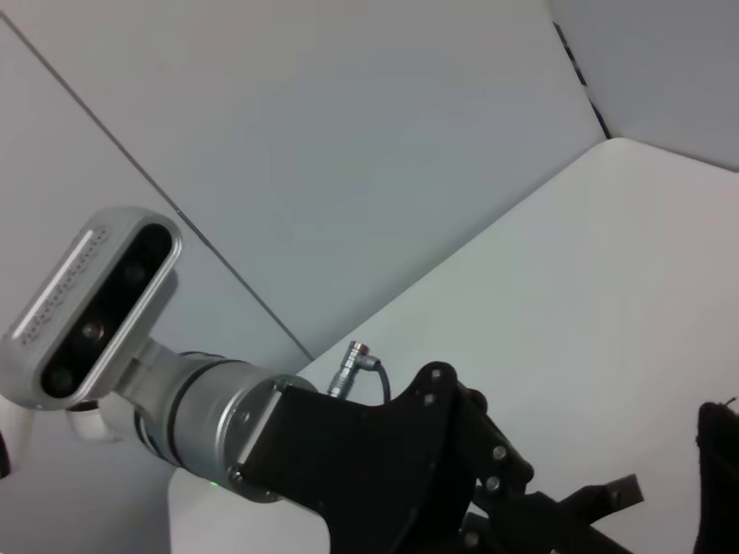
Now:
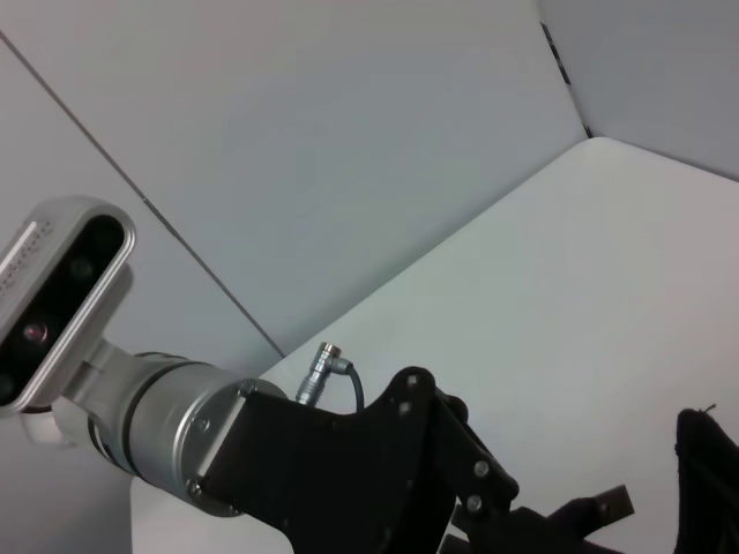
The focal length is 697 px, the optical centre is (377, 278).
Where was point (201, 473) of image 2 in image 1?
[241, 461]
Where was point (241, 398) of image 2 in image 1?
[278, 392]
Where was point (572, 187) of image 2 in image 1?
[592, 191]
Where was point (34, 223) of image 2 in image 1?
[90, 231]
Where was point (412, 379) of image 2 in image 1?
[436, 373]
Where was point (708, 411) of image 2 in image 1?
[728, 404]
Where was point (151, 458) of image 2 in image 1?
[195, 448]
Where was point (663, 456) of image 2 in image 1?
[680, 450]
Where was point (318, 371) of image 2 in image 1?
[348, 367]
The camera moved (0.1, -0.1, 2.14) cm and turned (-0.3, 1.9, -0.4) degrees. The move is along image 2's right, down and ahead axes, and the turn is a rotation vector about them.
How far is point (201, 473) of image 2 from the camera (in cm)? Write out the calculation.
Same point in image 1: (241, 461)
Lens distortion: small
Corrected for the turn = (241, 461) rotated by (0.3, -1.9, 0.4) degrees = (216, 457)
Disparity in y = 457 - 473 = -16 px
Pixels from centre = 457 - 278 = 179 px
Depth = (focal length * move down - pixels from centre * move ahead) / disparity = (697 * (-0.1) - 179 * 2.14) / (-16) = (-69.7 - 383.06) / (-16) = -452.76 / (-16) = 28.3 cm
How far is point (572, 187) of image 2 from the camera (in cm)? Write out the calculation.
Same point in image 1: (592, 191)
Lens distortion: small
Corrected for the turn = (592, 191) rotated by (0.3, -1.9, 0.4) degrees = (568, 190)
Disparity in x = 568 - 572 = -4 px, too small to triangulate
Depth ≈ 68.2 cm
